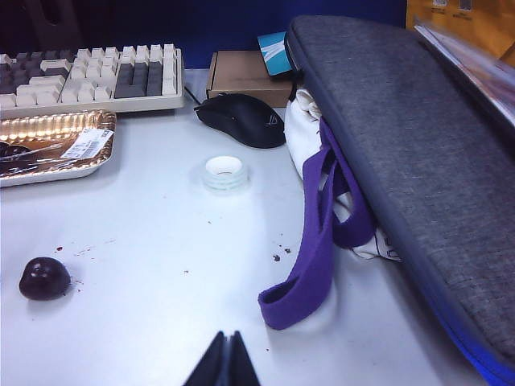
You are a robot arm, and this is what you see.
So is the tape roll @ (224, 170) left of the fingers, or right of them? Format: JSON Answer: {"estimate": "left"}
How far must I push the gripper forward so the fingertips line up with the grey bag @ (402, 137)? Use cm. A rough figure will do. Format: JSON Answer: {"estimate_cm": 20}
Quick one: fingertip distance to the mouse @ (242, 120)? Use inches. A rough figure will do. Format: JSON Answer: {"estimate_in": 14}
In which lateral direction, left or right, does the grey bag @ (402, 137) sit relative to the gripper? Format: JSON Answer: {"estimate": "right"}
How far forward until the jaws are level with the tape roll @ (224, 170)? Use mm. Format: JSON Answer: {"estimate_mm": 259}
